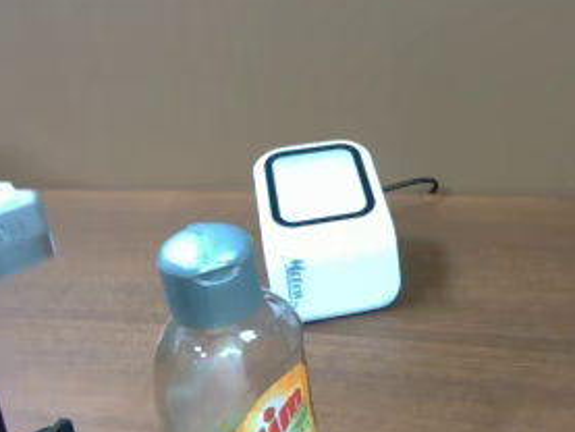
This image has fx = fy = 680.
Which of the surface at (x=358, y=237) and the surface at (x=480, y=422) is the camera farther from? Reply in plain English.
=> My answer is the surface at (x=358, y=237).
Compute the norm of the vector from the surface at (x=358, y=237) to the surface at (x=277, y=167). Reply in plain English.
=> ~9.6 centimeters
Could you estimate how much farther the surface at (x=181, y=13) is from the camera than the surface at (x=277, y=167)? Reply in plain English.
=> 12.9 centimeters behind.
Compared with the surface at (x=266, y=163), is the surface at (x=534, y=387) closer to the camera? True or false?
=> true
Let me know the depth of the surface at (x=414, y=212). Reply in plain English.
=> 59.9 centimeters or so.
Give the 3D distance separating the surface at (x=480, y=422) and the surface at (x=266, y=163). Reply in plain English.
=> Approximately 25.5 centimeters.
